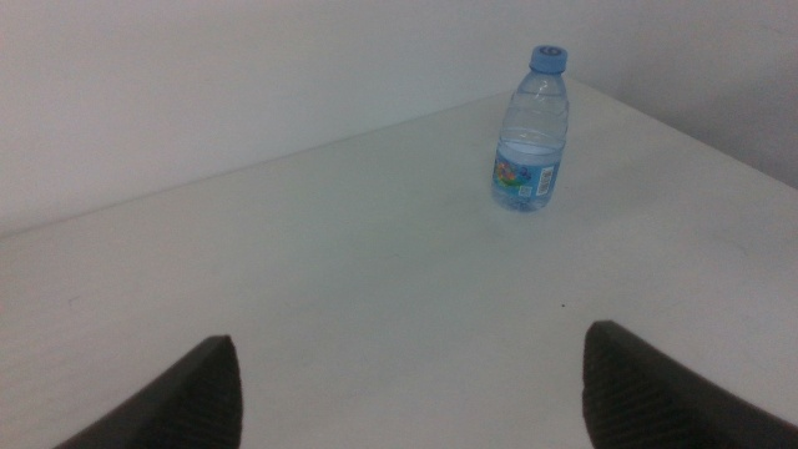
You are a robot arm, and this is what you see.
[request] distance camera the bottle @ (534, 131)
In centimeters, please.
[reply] ~53.1 cm.
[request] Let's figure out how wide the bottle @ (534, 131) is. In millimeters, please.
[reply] ~61 mm.
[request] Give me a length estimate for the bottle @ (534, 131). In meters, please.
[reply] ~0.165 m.
